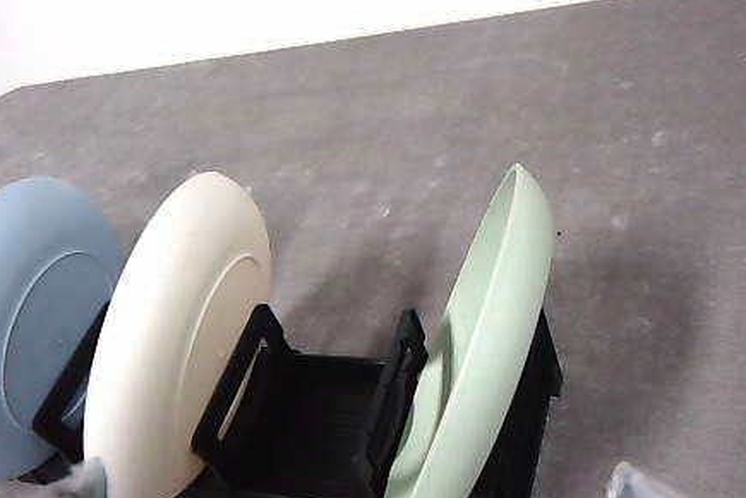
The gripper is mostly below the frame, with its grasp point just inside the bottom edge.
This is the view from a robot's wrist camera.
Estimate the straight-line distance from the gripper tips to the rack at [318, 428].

36.8 centimeters.

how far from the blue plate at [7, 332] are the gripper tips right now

35.2 centimeters.

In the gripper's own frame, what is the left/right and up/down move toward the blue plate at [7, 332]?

19.4 centimeters to the left, 7.9 centimeters down.

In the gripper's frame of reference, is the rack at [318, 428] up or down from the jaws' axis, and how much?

16.3 centimeters down.

